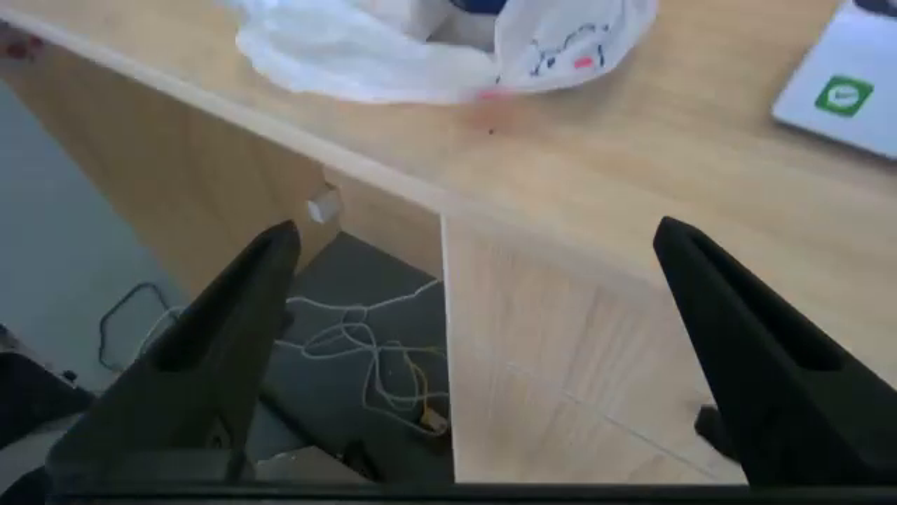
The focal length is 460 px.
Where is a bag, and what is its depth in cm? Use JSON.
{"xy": [419, 51], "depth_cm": 25.0}
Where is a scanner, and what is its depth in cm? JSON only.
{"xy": [848, 91], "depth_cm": 22.2}
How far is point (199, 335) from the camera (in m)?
0.08
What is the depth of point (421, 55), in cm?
24.7
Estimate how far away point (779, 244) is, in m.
0.22
